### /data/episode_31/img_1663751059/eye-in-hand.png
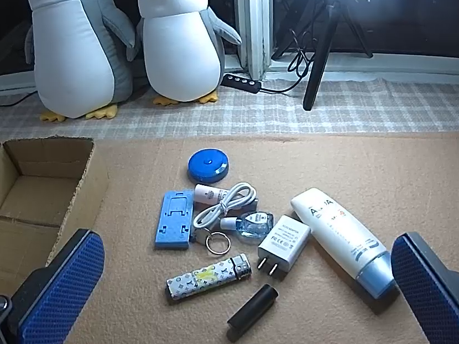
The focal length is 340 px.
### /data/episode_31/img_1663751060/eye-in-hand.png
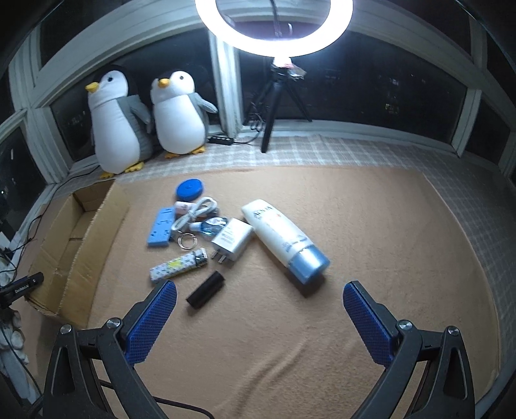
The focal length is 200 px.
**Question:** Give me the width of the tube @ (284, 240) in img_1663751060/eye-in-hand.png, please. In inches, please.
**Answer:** ~1.8 in

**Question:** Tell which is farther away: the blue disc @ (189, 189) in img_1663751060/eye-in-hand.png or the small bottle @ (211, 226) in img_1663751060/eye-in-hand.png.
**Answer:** The blue disc

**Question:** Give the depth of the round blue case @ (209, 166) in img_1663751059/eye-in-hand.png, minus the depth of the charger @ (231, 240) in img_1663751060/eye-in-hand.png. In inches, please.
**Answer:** 6.7 in

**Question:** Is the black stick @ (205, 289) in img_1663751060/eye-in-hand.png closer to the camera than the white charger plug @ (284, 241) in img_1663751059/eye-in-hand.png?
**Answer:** Yes

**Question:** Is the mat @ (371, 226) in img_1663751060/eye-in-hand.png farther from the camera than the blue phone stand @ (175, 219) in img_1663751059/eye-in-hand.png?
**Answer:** No

